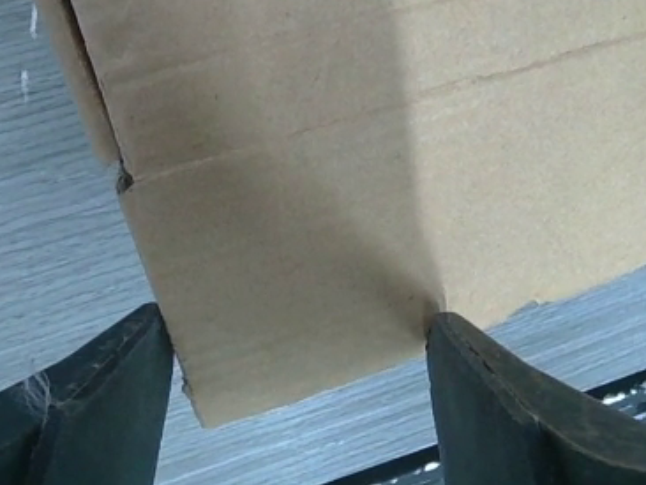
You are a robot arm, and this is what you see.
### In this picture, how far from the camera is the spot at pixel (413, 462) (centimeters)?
29.4 cm.

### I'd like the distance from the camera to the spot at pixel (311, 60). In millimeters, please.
124 mm.

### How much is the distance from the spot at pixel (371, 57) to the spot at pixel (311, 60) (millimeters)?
11 mm.

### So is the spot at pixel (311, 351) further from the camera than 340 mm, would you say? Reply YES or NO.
NO.

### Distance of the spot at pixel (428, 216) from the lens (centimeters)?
14.2 cm.

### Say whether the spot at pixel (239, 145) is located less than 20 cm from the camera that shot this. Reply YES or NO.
YES.

